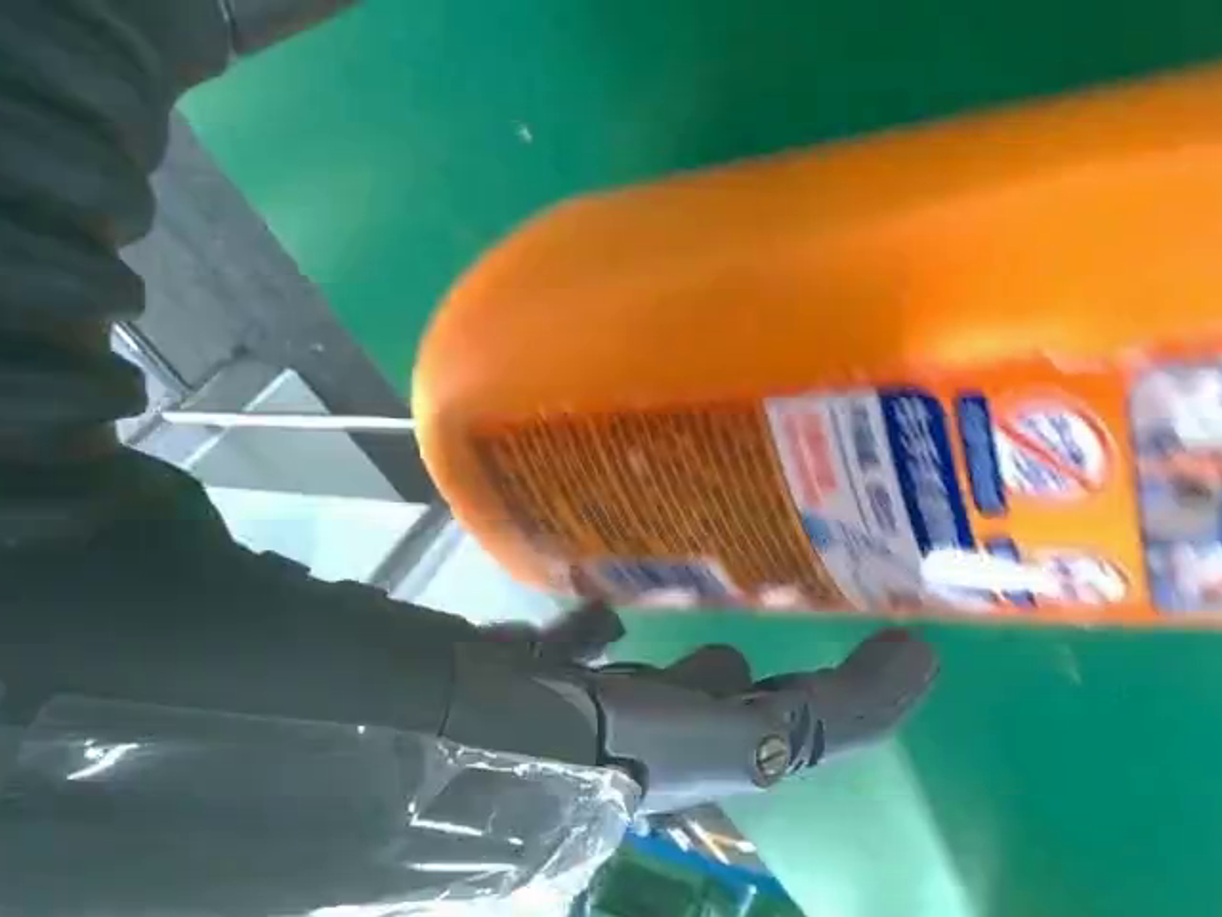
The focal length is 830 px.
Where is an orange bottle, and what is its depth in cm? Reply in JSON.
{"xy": [1062, 358], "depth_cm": 9.7}
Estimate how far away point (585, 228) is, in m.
0.146
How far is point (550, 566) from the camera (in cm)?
16.2
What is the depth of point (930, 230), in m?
0.105
